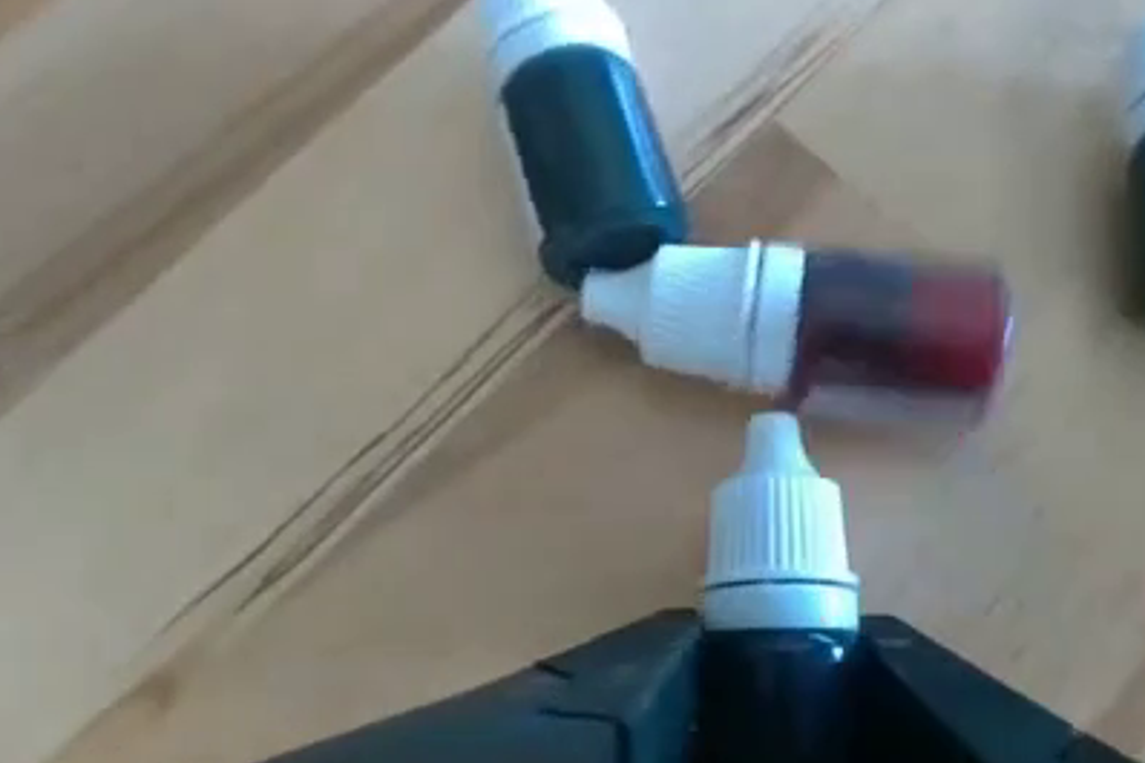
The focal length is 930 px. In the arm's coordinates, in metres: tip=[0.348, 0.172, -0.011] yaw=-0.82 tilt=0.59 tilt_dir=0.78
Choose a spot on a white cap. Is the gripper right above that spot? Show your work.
White cap: pixel (781, 542)
Where the gripper would land: (791, 647)
Gap right in the image ~ -0.002 m
Gap up in the image ~ 0.009 m
Image right, in the arm's axes = (cos(yaw), sin(yaw)) = (cos(-0.82), sin(-0.82)) = (0.682, -0.731)
Image up, in the arm's axes = (-sin(yaw), cos(yaw)) = (0.731, 0.682)
Move = gap right * image right + gap up * image up = -0.002 * (0.682, -0.731) + 0.009 * (0.731, 0.682) = (0.005, 0.008) m
Target = tip + move = (0.348, 0.172) + (0.005, 0.008) = (0.353, 0.180) m
Distance to move = sqrt(0.005**2 + 0.008**2) = 0.009 m
Lined up (within 0.02 m)? 0.009 < 0.02, so yes
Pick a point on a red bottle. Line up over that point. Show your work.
Red bottle: pixel (870, 323)
Where the gripper would land: (791, 647)
Gap right in the image ~ 0.008 m
Gap up in the image ~ 0.035 m
Image right, in the arm's axes = (cos(yaw), sin(yaw)) = (cos(-0.82), sin(-0.82)) = (0.682, -0.731)
Image up, in the arm's axes = (-sin(yaw), cos(yaw)) = (0.731, 0.682)
Move = gap right * image right + gap up * image up = 0.008 * (0.682, -0.731) + 0.035 * (0.731, 0.682) = (0.031, 0.018) m
Target = tip + move = (0.348, 0.172) + (0.031, 0.018) = (0.379, 0.190) m
Distance to move = sqrt(0.031**2 + 0.018**2) = 0.036 m
Already lined up (within 0.02 m)? 0.036 >= 0.02, so no
